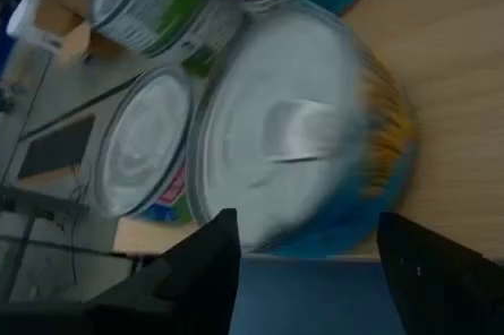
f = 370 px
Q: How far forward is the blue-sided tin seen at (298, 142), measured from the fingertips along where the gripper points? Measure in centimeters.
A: Around 1.5 cm
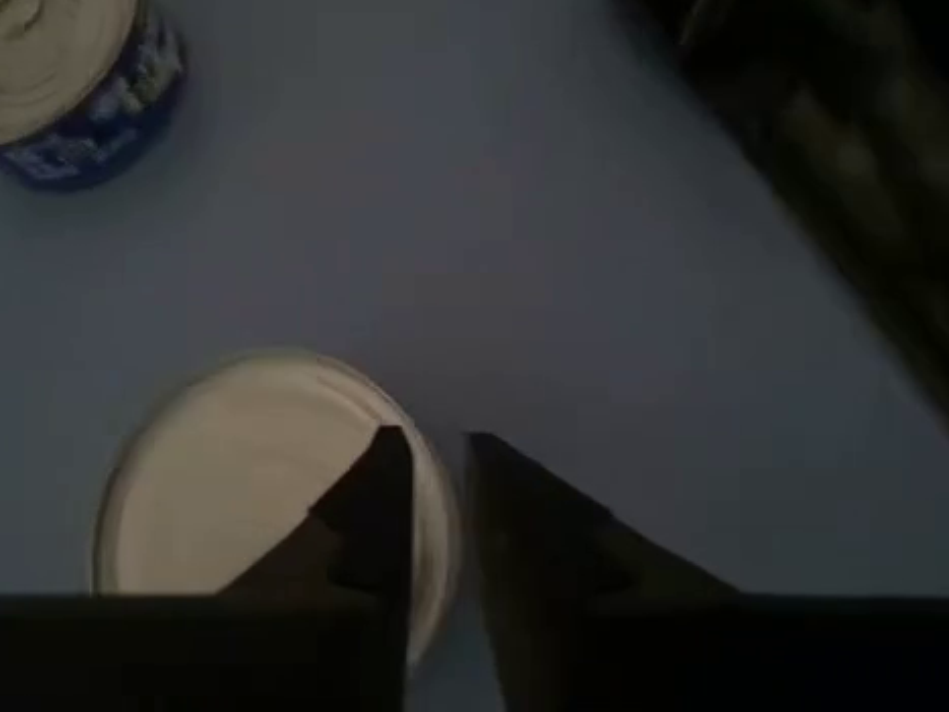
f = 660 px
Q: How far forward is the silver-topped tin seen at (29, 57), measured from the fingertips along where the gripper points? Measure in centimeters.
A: Around 13.1 cm
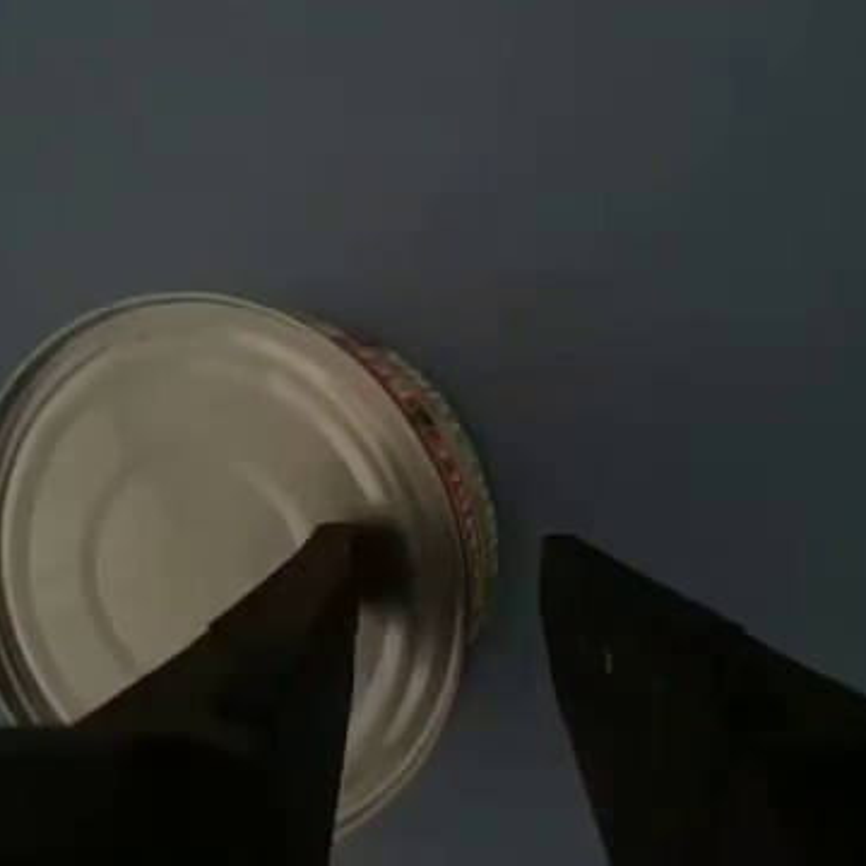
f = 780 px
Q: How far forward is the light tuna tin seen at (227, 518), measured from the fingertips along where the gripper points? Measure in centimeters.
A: Around 1.0 cm
